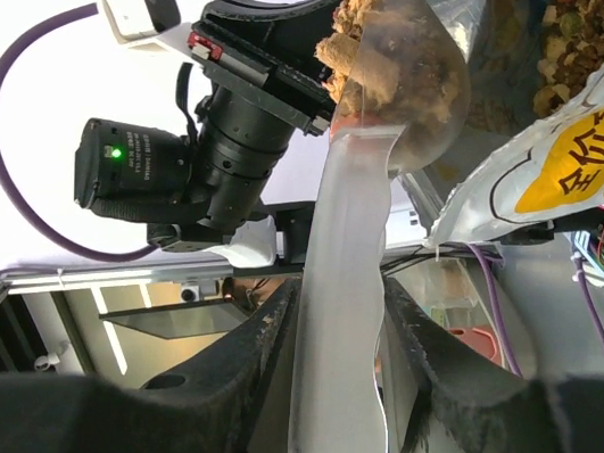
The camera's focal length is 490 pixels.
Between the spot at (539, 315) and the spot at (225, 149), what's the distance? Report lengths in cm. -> ~57.8 centimetres
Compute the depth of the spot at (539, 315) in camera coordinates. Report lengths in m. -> ~0.702 metres
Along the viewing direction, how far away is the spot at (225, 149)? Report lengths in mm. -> ~329 millimetres
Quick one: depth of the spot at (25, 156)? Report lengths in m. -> ~0.801 metres
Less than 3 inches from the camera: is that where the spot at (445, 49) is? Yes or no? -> no
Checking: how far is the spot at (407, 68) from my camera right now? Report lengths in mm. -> ~158 millimetres
